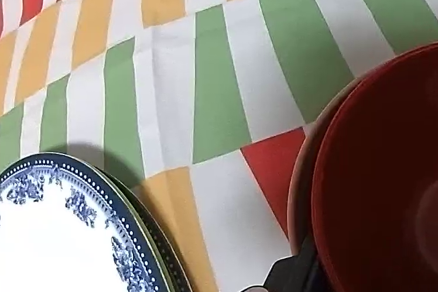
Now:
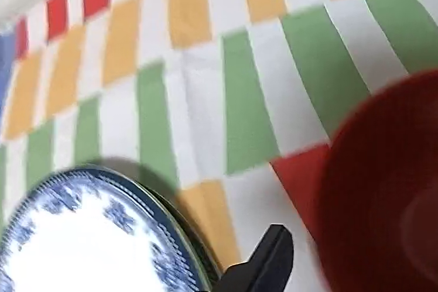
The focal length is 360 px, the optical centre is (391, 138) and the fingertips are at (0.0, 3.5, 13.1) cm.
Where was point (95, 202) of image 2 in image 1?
[57, 191]
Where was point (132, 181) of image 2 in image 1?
[95, 169]
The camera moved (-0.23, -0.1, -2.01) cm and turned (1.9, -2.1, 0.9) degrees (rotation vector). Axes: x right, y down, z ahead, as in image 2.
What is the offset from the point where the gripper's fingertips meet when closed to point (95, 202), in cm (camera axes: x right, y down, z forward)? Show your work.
Match in image 1: (57, 191)
Lens distortion: too large to triangulate
Depth ≈ 16.2 cm
Right of the camera ≈ -18.0 cm
Down from the camera ≈ 3.9 cm
Offset = (right, down, depth) - fingertips = (-18.0, 3.9, 16.2) - (0.0, 3.5, 13.1) = (-18.0, 0.4, 3.1) cm
Between the fingers? no
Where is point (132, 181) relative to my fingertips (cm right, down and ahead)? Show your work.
Match in image 1: (95, 169)
Lens distortion: too large to triangulate
Depth ≈ 16.6 cm
Right of the camera ≈ -14.7 cm
Down from the camera ≈ 2.4 cm
Offset = (right, down, depth) - fingertips = (-14.7, 2.4, 16.6) - (0.0, 3.5, 13.1) = (-14.7, -1.1, 3.5) cm
Between the fingers? no
